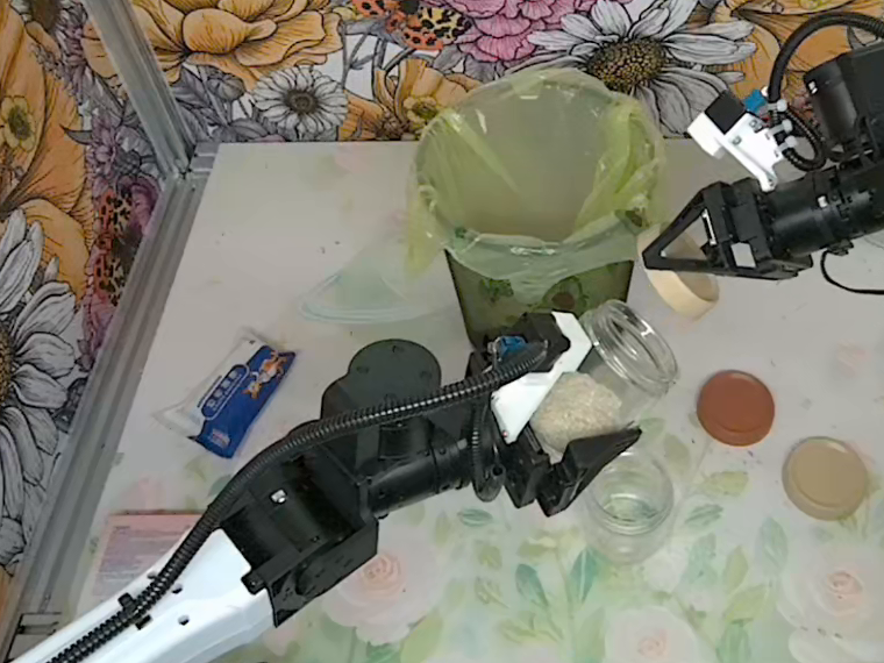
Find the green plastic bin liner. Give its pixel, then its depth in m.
(542, 182), 0.938 m
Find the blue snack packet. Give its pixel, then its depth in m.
(225, 403), 0.951 m
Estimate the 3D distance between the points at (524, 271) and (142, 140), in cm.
68.1
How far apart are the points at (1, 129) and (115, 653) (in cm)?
62.6
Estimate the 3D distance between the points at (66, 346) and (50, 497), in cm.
16.5
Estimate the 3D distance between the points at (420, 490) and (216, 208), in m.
0.734
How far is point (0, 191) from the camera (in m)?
0.887
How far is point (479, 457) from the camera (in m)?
0.600
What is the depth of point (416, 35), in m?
1.133
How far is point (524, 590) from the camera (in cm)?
85.7
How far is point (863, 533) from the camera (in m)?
0.894
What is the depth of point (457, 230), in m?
0.797
